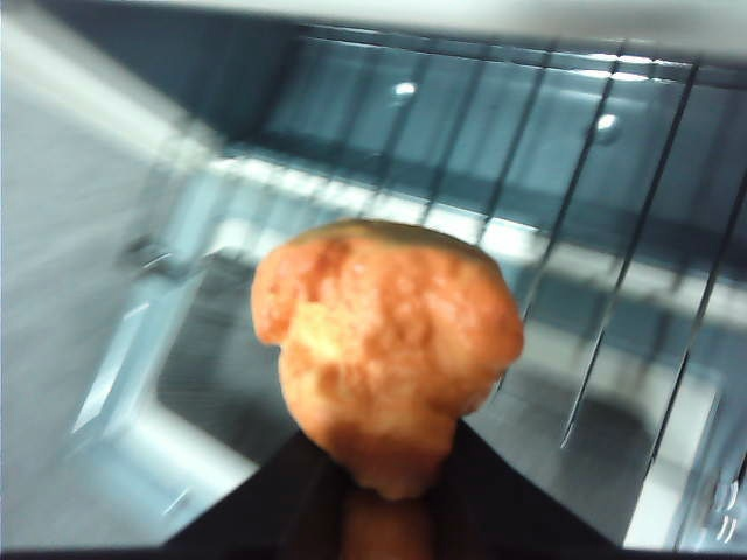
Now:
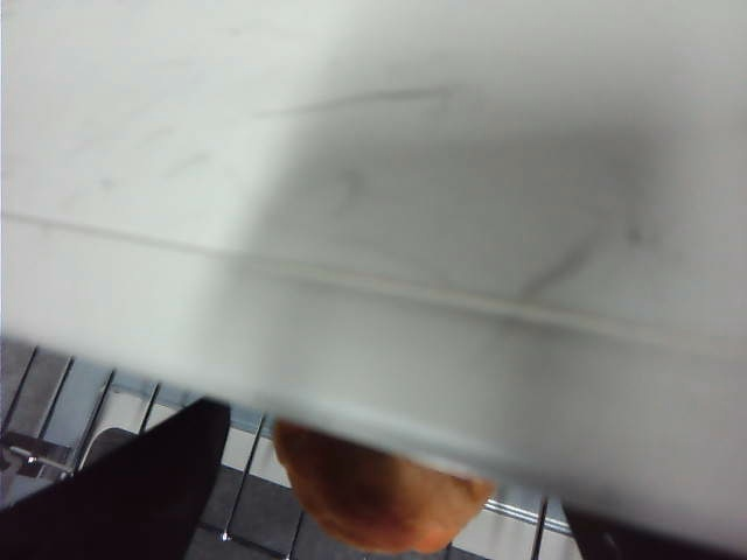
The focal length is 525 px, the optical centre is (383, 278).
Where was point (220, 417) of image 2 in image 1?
on the gripper
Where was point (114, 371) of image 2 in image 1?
[232, 206]
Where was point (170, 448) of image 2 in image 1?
on the gripper
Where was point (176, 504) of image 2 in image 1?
on the gripper
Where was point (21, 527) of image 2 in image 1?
on the gripper
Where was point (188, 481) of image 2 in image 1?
on the gripper
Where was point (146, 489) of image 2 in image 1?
on the gripper
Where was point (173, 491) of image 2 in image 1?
on the gripper
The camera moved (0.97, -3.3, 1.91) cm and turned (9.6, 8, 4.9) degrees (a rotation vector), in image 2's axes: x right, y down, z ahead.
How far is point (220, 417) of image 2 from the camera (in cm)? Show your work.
Match in image 1: it moves with the camera, so can't triangulate
Depth ≈ 11.7 cm
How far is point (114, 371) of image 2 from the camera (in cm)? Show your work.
Match in image 1: (232, 206)
Lens distortion: small
With the camera's turn undone = (232, 206) rotated by (-9.6, -8, -4.9) degrees = (148, 310)
Parallax in y = 310 − 371 = -61 px
Pixels from centre = 310 − 278 = 32 px
Depth = (focal length × move down − pixels from centre × move ahead) ÷ parallax = (525 × (-3.3) − 32 × 1.91) ÷ (-61) = (-1732.5 − 61.12) ÷ (-61) = -1793.62 ÷ (-61) = 29.4 cm
